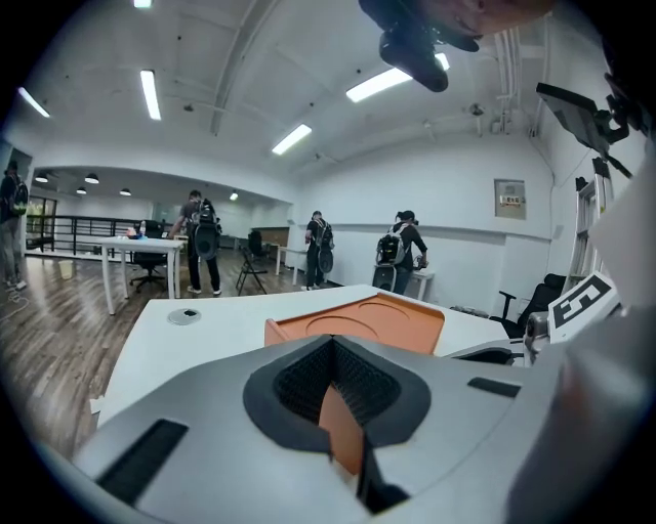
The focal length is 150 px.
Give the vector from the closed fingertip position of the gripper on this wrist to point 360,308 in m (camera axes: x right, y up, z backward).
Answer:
(0.039, -0.027, -0.131)

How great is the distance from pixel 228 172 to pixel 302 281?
333.1cm

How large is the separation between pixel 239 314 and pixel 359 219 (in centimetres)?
302.8

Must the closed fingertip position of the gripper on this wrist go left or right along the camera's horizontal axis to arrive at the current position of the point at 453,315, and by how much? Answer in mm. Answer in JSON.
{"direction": "right", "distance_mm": 404}

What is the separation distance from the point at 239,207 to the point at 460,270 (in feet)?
21.557

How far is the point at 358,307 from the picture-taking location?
23.9cm

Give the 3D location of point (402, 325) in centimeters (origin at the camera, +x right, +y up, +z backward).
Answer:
(9.8, -9.3, -19.3)

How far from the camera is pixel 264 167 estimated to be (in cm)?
370.5

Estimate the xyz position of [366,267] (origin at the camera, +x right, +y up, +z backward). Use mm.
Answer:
(702, -169, -3012)

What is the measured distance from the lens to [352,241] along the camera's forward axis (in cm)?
325.7

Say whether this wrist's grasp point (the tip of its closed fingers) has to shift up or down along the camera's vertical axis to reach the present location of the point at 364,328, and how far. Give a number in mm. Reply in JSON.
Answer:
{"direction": "down", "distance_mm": 33}

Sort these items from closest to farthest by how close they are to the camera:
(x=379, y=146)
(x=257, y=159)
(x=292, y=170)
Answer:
(x=379, y=146) → (x=257, y=159) → (x=292, y=170)

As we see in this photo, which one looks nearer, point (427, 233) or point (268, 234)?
point (427, 233)

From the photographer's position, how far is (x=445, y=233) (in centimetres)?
202.5

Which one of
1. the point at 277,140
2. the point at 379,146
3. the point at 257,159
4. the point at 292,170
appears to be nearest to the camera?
the point at 379,146

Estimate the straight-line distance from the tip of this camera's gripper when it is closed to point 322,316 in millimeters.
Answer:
88

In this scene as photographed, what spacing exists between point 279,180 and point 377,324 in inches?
189.19

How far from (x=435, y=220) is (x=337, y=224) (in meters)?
2.028

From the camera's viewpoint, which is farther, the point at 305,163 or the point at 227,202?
the point at 227,202

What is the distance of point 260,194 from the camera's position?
389.1 centimetres

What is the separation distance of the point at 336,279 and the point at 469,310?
2616 millimetres

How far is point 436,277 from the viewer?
6.960ft

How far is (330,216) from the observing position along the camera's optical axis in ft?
11.913

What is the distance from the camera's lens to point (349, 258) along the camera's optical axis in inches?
130.47

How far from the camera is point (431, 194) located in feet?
6.874

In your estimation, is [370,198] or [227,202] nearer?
[370,198]

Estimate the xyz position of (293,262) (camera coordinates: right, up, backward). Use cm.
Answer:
(-114.0, -10.4, -465.3)
